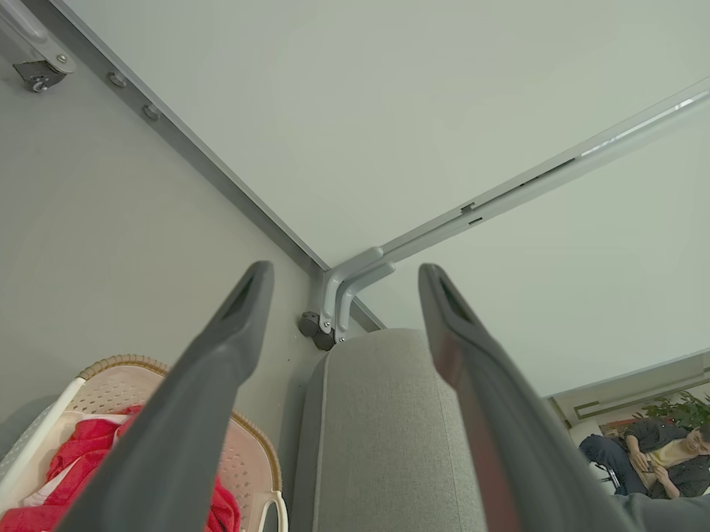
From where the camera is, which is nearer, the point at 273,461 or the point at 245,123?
the point at 273,461

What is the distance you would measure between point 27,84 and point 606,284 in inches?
55.07

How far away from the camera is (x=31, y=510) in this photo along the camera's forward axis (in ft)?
1.116

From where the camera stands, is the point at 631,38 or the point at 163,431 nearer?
the point at 163,431

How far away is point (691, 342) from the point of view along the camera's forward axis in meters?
1.261

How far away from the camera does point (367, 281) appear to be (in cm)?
102.2

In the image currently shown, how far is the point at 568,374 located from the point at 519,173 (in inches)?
36.68

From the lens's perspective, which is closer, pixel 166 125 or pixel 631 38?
pixel 631 38

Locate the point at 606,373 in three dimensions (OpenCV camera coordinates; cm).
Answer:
(93.0, 39.9, 138.5)

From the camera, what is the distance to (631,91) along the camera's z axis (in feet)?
2.312

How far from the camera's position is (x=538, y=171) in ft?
2.704

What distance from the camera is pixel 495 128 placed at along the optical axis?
2.471 feet

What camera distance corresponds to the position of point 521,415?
0.065 m

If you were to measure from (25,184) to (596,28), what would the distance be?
963 mm

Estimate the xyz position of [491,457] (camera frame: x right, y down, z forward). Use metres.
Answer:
(0.024, 0.033, 0.065)

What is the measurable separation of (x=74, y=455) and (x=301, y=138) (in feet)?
2.118

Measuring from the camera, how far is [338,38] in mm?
630

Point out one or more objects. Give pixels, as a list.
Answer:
- person (660,454)
